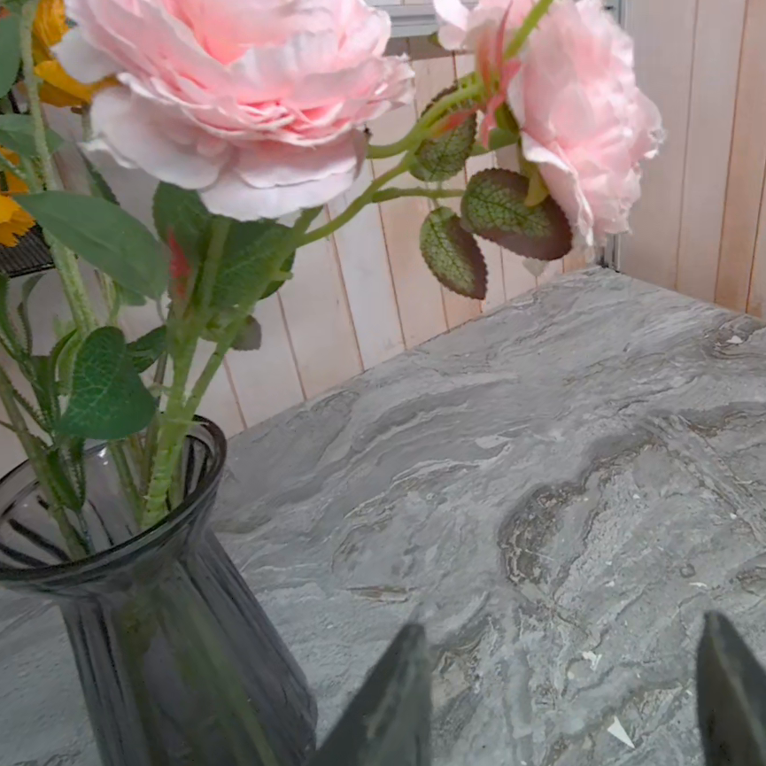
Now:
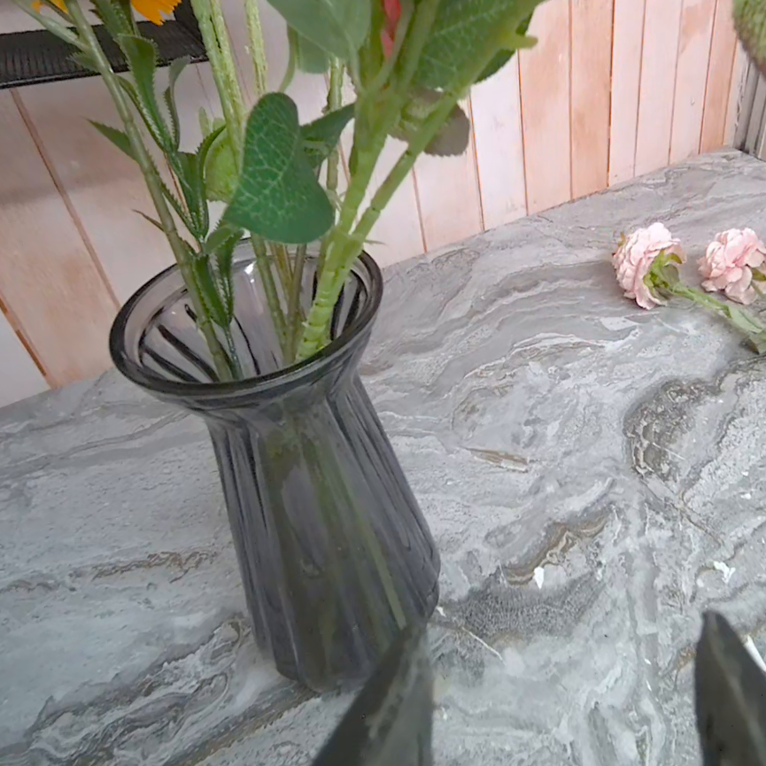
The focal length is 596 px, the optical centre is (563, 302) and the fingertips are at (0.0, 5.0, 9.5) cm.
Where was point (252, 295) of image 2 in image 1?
[105, 476]
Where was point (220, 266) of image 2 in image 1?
[73, 454]
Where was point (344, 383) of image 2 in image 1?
[194, 541]
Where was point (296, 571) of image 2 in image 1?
[163, 753]
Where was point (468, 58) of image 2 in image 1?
[254, 284]
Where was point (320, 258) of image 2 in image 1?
[156, 438]
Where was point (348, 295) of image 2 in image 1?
[198, 459]
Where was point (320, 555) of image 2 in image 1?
[188, 729]
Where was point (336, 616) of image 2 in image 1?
out of view
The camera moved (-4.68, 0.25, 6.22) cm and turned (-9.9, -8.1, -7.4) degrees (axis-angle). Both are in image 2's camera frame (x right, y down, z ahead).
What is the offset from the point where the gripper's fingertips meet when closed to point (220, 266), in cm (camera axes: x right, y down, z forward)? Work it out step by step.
Match in image 1: (73, 454)
Lens distortion: small, but non-square pixels can throw off triangulation
Depth by eye ≈ 24.2 cm
Right of the camera = (x − centre x) × depth / focal length = (220 − 563) × 24.2 / 596 = -13.9 cm
Down from the camera = (y − centre y) × depth / focal length = (266 − 302) × 24.2 / 596 = -1.5 cm
From the fingertips = (right, down, depth) − fingertips = (-13.9, -1.5, 24.2) − (0.0, 5.0, 9.5) = (-13.9, -6.5, 14.7) cm
Between the fingers? no
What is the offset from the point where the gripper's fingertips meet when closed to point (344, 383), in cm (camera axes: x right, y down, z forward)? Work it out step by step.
Match in image 1: (194, 541)
Lens distortion: small
Corrected for the turn = (194, 541) rotated by (9.9, 8.1, 7.4) degrees = (297, 378)
Parallax in x = 297 − 344 = -47 px
Pixels from centre = 297 − 563 = -266 px
Depth = (focal length × move right − pixels from centre × move ahead) / parallax = (596 × (-4.68) − (-266) × 6.22) / (-47) = (-2789.28 − (-1654.52)) / (-47) = -1134.76 / (-47) = 24.1 cm
Right of the camera ≈ -8.8 cm
Down from the camera ≈ 3.1 cm
From the fingertips = (right, down, depth) − fingertips = (-8.8, 3.1, 24.1) − (0.0, 5.0, 9.5) = (-8.8, -1.9, 14.6) cm
Between the fingers? no
